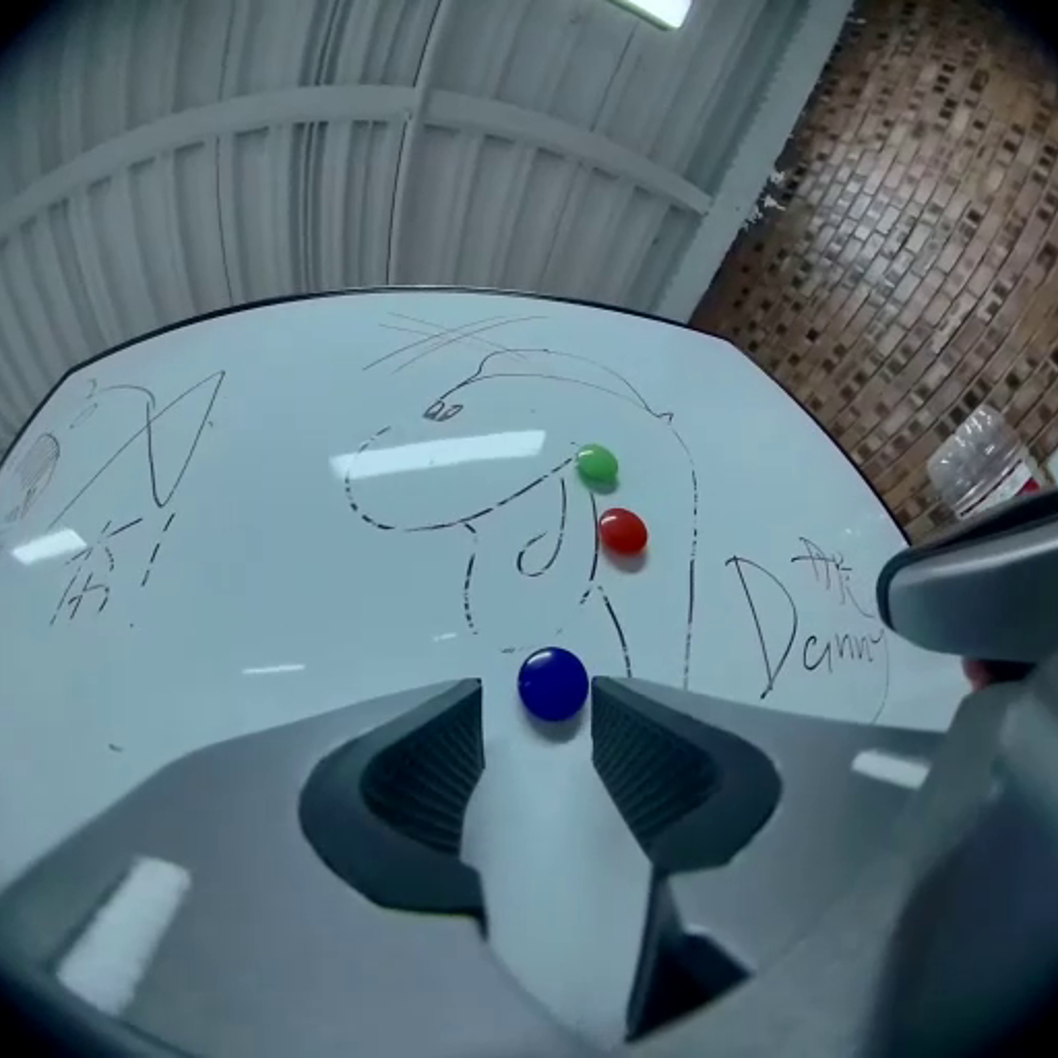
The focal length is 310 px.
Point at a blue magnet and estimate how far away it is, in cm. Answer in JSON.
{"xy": [552, 685], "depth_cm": 11.2}
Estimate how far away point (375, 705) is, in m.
0.064
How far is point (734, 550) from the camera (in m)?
0.190
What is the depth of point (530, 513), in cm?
17.1
